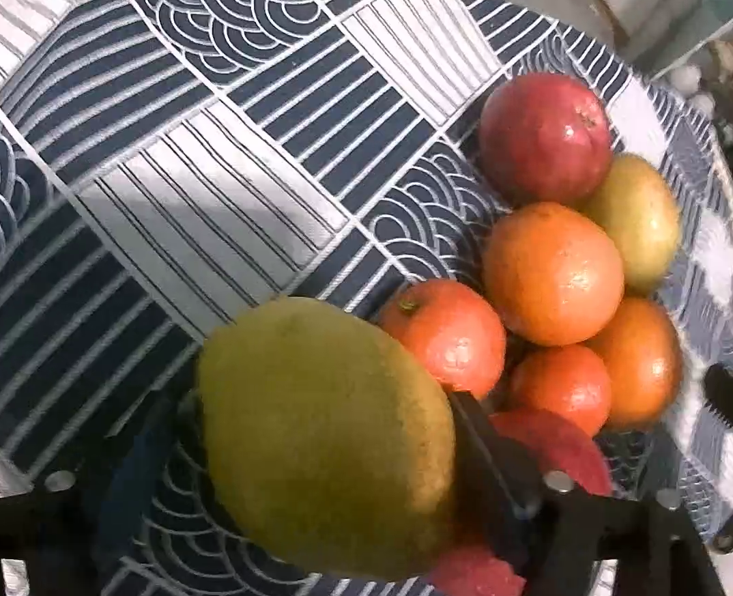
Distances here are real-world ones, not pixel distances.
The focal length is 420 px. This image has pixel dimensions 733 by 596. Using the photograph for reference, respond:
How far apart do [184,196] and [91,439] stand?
0.281 ft

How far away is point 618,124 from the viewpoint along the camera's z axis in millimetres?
260

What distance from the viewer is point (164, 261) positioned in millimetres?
123

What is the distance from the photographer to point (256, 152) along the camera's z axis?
0.15 meters

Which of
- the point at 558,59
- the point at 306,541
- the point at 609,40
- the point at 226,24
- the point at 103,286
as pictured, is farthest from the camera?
the point at 609,40

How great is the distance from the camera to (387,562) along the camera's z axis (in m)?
0.08

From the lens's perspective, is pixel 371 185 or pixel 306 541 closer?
pixel 306 541

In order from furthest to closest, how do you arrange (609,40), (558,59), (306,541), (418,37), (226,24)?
(609,40), (558,59), (418,37), (226,24), (306,541)

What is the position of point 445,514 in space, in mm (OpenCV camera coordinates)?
(19, 49, 86)

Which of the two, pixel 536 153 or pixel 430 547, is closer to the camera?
pixel 430 547

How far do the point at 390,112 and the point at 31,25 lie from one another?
0.557ft

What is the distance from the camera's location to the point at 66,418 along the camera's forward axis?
0.315 feet

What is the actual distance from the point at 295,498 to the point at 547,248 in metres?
0.12

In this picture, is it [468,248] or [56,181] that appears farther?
[468,248]

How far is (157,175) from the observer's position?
0.12 m

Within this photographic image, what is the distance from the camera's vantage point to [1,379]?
0.285 ft

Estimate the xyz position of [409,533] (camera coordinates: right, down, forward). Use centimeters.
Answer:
(1.1, 5.2, 8.3)

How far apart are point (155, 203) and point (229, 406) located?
0.07 m

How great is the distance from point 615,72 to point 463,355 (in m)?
0.29

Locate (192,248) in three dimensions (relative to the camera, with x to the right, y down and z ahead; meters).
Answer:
(-0.057, -0.016, 0.129)

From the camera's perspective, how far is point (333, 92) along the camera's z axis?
0.17 metres

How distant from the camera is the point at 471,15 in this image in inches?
7.75

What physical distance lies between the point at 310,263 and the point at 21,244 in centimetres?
10.1
